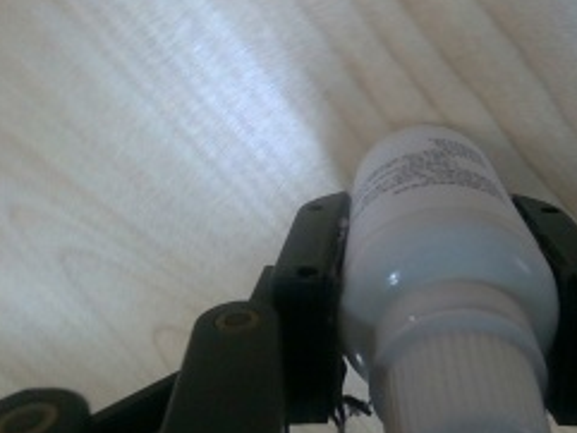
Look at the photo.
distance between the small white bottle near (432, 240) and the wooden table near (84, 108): 9 centimeters
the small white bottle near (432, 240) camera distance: 7 centimeters
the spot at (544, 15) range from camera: 10 centimeters
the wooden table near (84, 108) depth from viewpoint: 12 centimeters
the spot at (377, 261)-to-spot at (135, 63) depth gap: 4 centimeters
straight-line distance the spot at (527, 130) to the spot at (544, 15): 2 centimeters
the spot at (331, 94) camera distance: 11 centimeters
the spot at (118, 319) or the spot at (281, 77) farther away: the spot at (118, 319)
